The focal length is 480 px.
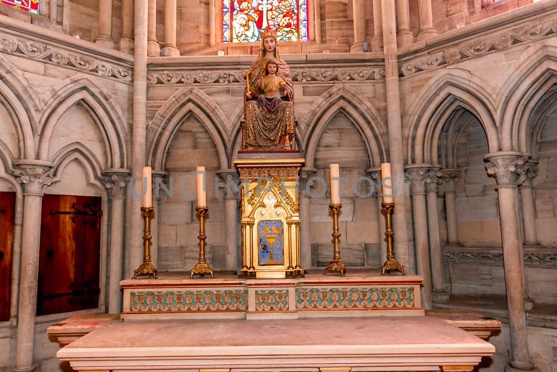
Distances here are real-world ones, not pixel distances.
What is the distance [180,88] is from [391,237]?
4.21 meters

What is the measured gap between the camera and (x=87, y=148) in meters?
7.12

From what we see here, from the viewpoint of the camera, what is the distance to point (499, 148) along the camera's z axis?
6490 millimetres

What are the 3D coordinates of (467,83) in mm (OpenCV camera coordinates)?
(2637, -1433, 6756)

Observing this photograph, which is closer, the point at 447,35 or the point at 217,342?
the point at 217,342

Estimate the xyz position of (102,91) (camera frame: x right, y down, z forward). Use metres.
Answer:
(-2.69, -1.43, 7.11)

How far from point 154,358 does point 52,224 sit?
3874mm

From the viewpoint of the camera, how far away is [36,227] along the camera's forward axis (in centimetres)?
632

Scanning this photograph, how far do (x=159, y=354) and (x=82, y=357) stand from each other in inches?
23.3

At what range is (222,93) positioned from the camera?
7.65 m

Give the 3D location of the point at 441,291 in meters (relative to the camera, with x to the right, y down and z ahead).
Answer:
(2.47, 1.61, 7.33)

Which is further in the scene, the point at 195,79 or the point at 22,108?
the point at 195,79

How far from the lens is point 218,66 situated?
25.1ft

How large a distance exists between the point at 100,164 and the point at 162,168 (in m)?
0.95

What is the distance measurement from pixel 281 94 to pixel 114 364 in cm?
322

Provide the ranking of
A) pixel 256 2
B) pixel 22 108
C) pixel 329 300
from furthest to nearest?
pixel 256 2 > pixel 22 108 > pixel 329 300

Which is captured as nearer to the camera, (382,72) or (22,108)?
(22,108)

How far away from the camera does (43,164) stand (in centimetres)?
637

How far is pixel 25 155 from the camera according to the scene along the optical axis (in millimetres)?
6288

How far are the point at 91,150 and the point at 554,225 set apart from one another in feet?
23.1

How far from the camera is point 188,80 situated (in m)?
7.60

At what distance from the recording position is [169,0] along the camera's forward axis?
27.2ft

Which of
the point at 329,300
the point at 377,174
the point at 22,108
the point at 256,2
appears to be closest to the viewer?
the point at 329,300
